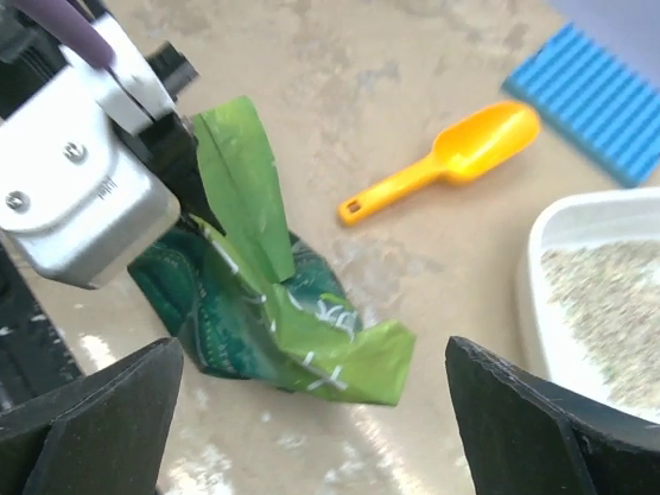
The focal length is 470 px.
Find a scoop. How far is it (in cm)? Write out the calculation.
Pixel: (495, 133)
Edge pixels: (342, 219), (534, 112)
Span in pixels = √((534 - 342)² + (219 - 112)²) = 220 px
Physical span ≈ 22.4 cm
Distance = focal length · physical span / span in pixels = 470 · 22.4 / 220 = 47.9 cm
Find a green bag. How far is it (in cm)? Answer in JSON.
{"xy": [255, 305], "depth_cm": 28.0}
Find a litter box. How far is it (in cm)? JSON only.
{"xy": [588, 220], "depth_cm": 45.4}
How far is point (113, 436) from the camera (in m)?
0.100
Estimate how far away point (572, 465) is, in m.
0.077
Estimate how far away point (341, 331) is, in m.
0.294
